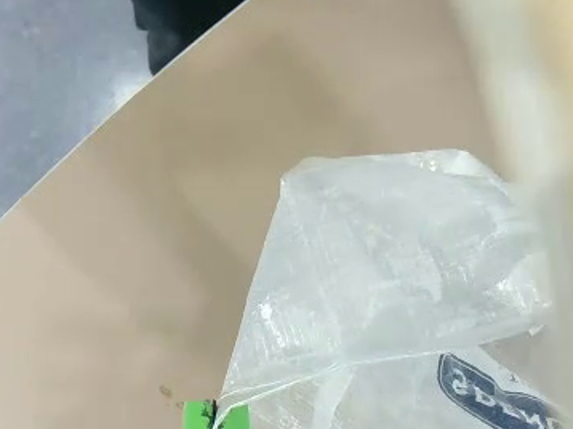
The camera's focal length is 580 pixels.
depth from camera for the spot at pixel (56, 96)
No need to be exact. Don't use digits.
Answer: One thousand three hundred sixty-eight millimetres.
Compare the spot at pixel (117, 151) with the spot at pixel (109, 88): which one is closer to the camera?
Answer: The spot at pixel (117, 151).
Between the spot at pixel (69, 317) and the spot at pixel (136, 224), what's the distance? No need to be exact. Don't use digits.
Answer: Seventy-eight millimetres.
